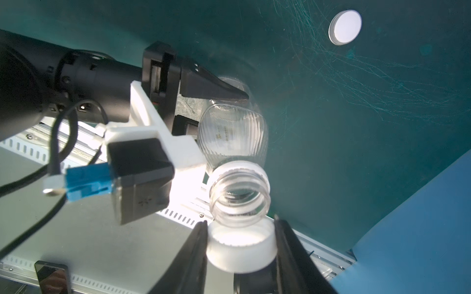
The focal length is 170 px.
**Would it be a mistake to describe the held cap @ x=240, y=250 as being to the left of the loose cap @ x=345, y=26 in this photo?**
no

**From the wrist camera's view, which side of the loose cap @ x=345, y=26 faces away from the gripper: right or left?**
right

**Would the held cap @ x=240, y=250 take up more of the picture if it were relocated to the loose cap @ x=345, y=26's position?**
no

